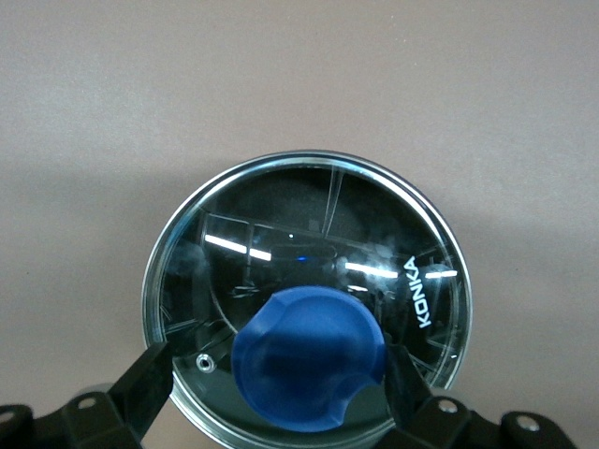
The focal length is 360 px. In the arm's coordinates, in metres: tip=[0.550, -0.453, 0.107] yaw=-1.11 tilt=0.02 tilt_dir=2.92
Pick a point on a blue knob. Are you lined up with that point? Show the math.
Blue knob: at (309, 358)
Going straight down, the gripper lands at: (279, 365)
Error right in the image ≈ 0.013 m
Error up in the image ≈ 0.013 m
Image right, in the arm's axes = (cos(yaw), sin(yaw)) = (cos(-1.11), sin(-1.11)) = (0.445, -0.896)
Image up, in the arm's axes = (-sin(yaw), cos(yaw)) = (0.896, 0.445)
Move = error right * image right + error up * image up = 0.013 * (0.445, -0.896) + 0.013 * (0.896, 0.445) = (0.017, -0.006) m
Goal = tip + move = (0.550, -0.453) + (0.017, -0.006) = (0.567, -0.459) m
Length of the move = sqrt(0.017^2 + (-0.006)^2) = 0.018 m
Lined up (within 0.02 m)? 0.018 < 0.02, so yes
